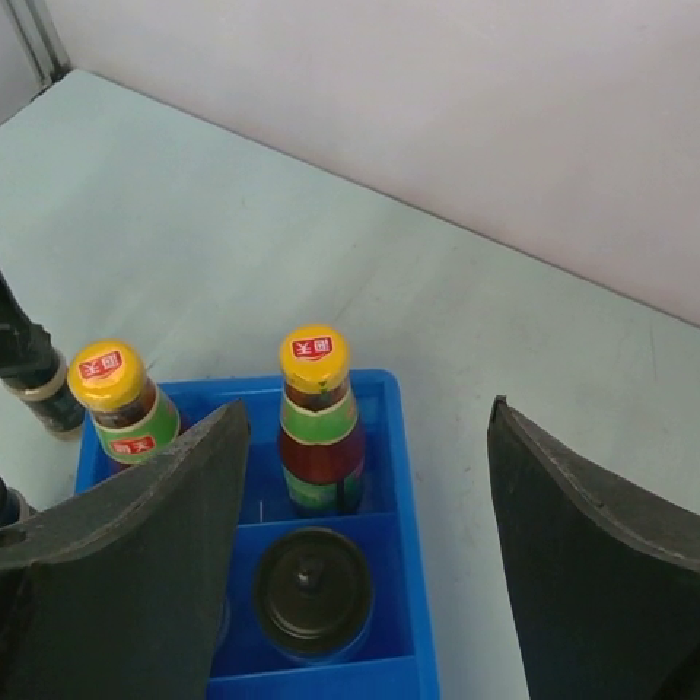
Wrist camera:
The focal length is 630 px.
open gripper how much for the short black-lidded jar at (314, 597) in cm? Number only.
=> 6.1
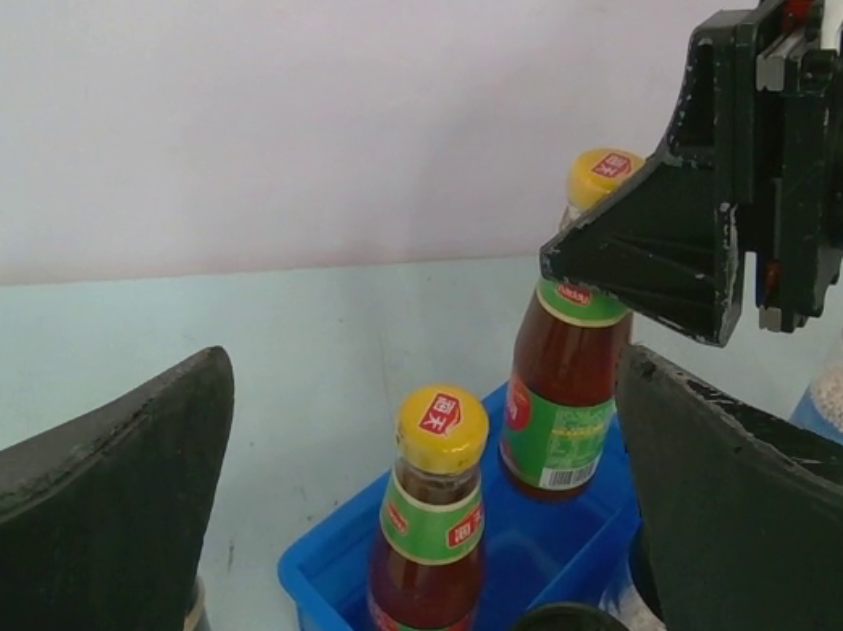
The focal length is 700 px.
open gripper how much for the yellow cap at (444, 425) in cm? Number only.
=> 3.1
